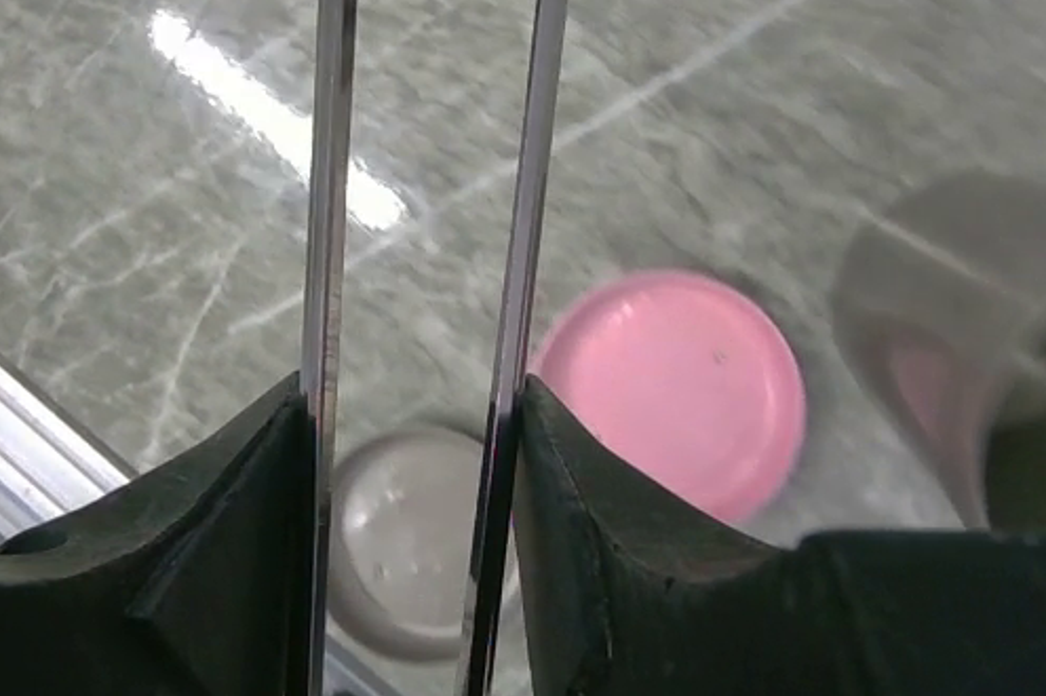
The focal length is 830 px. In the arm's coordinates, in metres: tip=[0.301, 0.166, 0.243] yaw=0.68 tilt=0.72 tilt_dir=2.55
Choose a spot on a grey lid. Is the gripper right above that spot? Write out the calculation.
Grey lid: pixel (397, 543)
Spot straight below the gripper: (564, 230)
Error right in the image: about -0.080 m
Error up in the image: about -0.161 m
Image right, in the arm's axes = (cos(yaw), sin(yaw)) = (cos(0.68), sin(0.68)) = (0.778, 0.629)
Image up, in the arm's axes = (-sin(yaw), cos(yaw)) = (-0.629, 0.778)
Move = error right * image right + error up * image up = -0.080 * (0.778, 0.629) + (-0.161) * (-0.629, 0.778) = (0.039, -0.176) m
Target = tip + move = (0.301, 0.166) + (0.039, -0.176) = (0.340, -0.010) m
Length of the move = sqrt(0.039^2 + (-0.176)^2) = 0.180 m
Lined up (within 0.02 m)? 0.180 >= 0.02, so no
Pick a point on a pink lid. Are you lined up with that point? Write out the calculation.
Pink lid: pixel (671, 384)
Spot straight below the gripper: (564, 230)
Error right in the image: about 0.050 m
Error up in the image: about -0.066 m
Image right, in the arm's axes = (cos(yaw), sin(yaw)) = (cos(0.68), sin(0.68)) = (0.778, 0.629)
Image up, in the arm's axes = (-sin(yaw), cos(yaw)) = (-0.629, 0.778)
Move = error right * image right + error up * image up = 0.050 * (0.778, 0.629) + (-0.066) * (-0.629, 0.778) = (0.080, -0.020) m
Target = tip + move = (0.301, 0.166) + (0.080, -0.020) = (0.381, 0.146) m
Length of the move = sqrt(0.080^2 + (-0.020)^2) = 0.082 m
Lined up (within 0.02 m)? 0.082 >= 0.02, so no
